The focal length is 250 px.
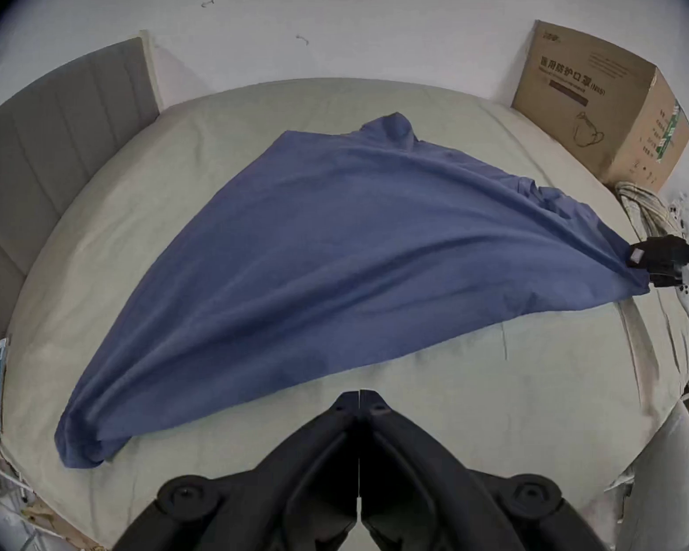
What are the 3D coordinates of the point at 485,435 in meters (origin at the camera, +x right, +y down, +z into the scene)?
(0.098, 0.111, 0.132)

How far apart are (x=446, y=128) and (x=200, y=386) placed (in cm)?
59.3

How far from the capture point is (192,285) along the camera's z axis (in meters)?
0.197

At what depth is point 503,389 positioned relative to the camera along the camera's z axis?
0.493ft

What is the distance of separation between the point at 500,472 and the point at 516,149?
2.023ft

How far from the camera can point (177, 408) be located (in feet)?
0.455

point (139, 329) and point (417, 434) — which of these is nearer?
point (417, 434)

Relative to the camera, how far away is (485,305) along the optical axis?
0.193 m

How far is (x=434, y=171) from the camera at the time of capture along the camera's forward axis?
298 mm

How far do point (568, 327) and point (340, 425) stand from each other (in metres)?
0.246

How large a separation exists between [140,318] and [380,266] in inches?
8.72

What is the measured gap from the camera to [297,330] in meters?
0.180

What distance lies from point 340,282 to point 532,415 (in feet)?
0.616

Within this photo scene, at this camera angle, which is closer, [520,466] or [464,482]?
[464,482]

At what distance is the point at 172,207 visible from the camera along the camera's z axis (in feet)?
0.900

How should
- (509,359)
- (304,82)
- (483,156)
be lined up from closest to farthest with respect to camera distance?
1. (509,359)
2. (483,156)
3. (304,82)

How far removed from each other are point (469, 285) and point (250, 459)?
22.0 cm

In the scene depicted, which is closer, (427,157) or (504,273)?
(504,273)

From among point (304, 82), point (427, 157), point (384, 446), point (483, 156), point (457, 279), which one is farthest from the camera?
point (304, 82)

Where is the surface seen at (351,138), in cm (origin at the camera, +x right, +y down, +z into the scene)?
(0.9, -21.4, 35.5)

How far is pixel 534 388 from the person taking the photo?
0.148m

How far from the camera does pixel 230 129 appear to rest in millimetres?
424

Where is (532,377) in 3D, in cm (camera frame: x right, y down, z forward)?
(15.3, 8.1, 15.4)
